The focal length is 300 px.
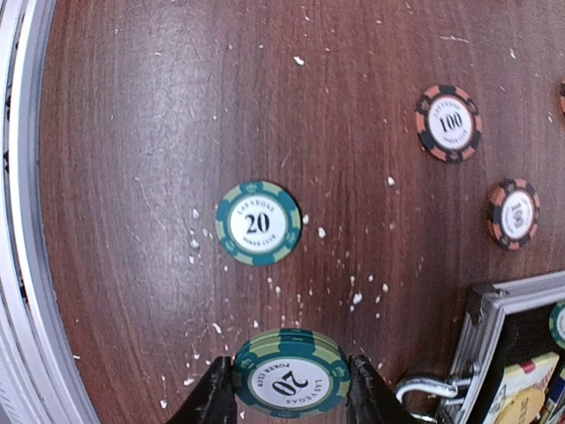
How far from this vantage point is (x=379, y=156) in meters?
0.137

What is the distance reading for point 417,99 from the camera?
0.133 meters

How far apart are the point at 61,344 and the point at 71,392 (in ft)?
0.165

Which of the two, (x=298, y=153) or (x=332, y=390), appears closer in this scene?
(x=332, y=390)

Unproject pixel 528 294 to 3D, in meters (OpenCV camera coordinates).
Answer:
(0.131, 0.046, 0.122)

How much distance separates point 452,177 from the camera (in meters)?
0.138

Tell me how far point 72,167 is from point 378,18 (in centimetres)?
18.2

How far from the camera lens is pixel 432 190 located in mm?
139

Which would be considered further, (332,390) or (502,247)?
(502,247)

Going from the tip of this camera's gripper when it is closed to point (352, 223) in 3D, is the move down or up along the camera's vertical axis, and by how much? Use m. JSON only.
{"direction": "up", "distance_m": 0.048}

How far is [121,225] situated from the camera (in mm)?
141

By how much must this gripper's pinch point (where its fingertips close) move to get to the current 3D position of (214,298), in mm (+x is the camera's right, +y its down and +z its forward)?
(-39, -9, 55)

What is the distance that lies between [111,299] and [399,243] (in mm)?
161

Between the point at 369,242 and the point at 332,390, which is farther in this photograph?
the point at 369,242

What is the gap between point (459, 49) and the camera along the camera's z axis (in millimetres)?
128

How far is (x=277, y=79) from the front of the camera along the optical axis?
5.18 inches

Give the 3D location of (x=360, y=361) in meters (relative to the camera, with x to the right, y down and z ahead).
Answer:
(0.023, 0.046, 0.082)

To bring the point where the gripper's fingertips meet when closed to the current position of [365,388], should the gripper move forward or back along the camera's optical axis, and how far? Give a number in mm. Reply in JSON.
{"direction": "back", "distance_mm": 24}

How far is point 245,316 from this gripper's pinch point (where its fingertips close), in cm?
6.1

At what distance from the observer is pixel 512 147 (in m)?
0.136

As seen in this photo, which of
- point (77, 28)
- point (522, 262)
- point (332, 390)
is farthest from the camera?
point (522, 262)

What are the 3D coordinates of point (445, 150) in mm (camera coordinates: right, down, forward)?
(79, -30, 134)

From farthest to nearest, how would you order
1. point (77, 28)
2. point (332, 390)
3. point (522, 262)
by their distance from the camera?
point (522, 262)
point (77, 28)
point (332, 390)

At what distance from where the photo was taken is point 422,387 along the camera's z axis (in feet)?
0.454

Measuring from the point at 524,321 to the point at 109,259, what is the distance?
250 millimetres

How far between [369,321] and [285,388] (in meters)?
0.077

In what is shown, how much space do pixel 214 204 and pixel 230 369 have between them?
7.9 cm
